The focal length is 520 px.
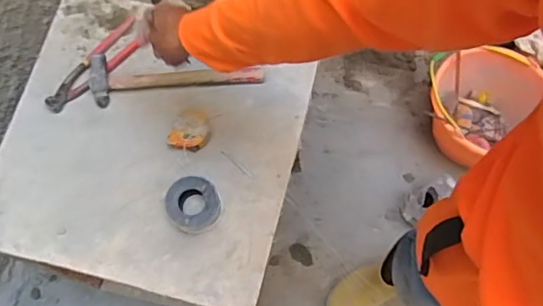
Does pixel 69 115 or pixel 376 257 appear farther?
pixel 376 257

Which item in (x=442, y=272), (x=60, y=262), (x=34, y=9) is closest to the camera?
(x=442, y=272)

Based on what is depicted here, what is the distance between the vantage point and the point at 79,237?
2.776 ft

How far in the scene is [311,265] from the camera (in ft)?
4.386

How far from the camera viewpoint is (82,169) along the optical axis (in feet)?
2.972

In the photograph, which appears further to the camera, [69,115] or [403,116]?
[403,116]

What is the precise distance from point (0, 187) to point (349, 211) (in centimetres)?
83.8

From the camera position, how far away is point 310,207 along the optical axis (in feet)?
4.541

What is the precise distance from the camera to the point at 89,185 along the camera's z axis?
2.932 ft

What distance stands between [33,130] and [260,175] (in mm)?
405

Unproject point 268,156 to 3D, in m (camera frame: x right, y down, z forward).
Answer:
(-0.005, 0.006, 0.876)

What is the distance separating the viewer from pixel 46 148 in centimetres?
90.4

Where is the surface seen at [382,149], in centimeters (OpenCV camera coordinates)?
(30.8, -1.0, 143.9)

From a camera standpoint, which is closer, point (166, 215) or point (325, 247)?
point (166, 215)

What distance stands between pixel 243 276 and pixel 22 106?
1.608 feet

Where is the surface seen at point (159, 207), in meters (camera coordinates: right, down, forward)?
(-0.183, 0.090, 0.849)

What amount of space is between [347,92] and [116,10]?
736 mm

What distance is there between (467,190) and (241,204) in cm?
44.8

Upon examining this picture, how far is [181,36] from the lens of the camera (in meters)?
0.611

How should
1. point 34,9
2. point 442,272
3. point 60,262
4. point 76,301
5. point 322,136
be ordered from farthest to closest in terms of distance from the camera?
point 322,136 > point 76,301 > point 34,9 > point 60,262 > point 442,272

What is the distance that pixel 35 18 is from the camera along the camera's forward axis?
119.1 centimetres

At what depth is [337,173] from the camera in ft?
4.658

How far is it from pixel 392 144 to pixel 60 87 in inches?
34.81
